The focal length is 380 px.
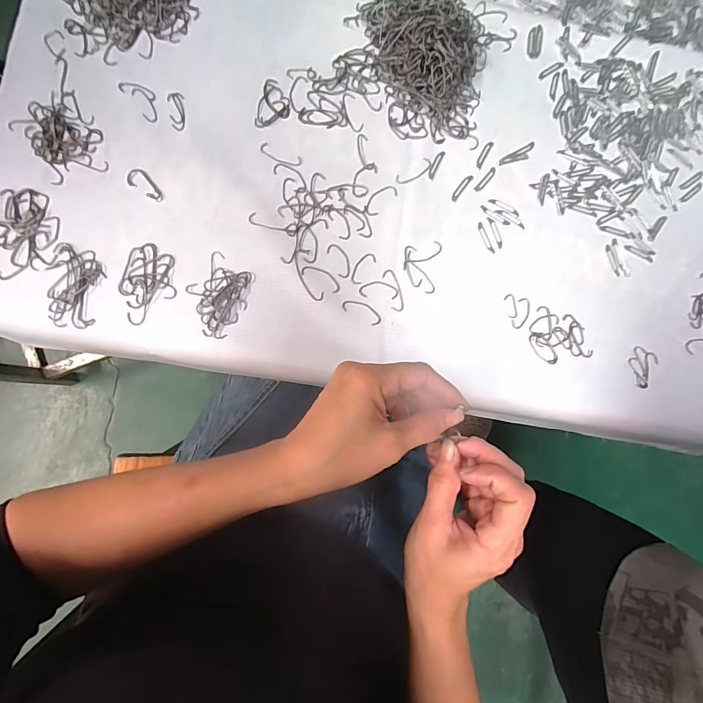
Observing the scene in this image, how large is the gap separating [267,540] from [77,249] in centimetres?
30.9

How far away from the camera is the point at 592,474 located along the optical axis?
1.17 metres

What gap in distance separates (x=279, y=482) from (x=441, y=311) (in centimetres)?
22.8

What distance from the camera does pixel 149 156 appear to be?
1.162 ft

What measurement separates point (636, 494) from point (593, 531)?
2.532 feet

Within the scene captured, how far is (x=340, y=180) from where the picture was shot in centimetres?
37.2

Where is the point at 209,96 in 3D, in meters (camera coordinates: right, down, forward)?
(-0.138, -0.247, 0.367)

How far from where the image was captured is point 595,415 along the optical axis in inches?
14.79

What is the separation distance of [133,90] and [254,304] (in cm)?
23.5

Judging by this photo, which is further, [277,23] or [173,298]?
[277,23]

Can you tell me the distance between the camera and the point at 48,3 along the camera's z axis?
35.8 cm

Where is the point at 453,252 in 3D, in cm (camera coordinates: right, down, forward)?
(10.1, -9.8, 37.6)

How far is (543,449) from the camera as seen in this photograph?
4.011 feet

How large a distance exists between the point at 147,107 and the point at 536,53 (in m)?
0.40

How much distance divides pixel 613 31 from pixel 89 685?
28.95 inches

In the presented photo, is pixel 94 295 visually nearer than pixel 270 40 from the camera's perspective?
Yes

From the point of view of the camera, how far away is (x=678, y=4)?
42.1 cm

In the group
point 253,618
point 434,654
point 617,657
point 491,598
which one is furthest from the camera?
point 491,598

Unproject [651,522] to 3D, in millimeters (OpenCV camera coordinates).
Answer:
(888, 507, 1121)

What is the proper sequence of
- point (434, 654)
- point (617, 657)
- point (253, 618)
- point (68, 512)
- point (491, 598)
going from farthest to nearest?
point (491, 598)
point (617, 657)
point (253, 618)
point (434, 654)
point (68, 512)

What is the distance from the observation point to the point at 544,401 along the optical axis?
1.225 feet

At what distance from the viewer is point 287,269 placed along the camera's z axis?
1.177 feet

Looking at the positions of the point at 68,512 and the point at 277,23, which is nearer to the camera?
the point at 68,512
